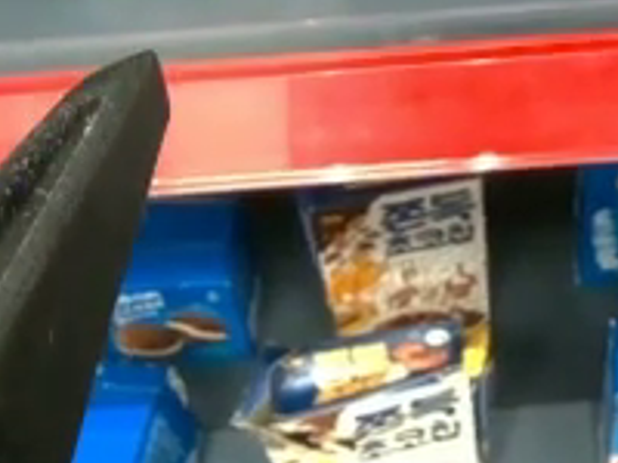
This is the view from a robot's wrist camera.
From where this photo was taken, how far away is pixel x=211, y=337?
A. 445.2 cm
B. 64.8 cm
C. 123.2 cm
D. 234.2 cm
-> B
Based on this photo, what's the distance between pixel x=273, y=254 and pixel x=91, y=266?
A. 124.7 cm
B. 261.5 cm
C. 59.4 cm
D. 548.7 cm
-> C
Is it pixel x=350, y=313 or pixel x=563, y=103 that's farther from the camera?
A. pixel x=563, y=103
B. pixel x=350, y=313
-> B
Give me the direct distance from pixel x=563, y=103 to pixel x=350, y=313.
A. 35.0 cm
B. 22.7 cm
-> A
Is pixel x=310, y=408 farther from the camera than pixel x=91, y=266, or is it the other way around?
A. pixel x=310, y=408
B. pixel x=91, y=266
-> A
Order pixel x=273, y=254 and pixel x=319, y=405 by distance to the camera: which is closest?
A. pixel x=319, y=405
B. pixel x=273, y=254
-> A
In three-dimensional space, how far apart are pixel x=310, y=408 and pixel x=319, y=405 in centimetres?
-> 0.5 cm
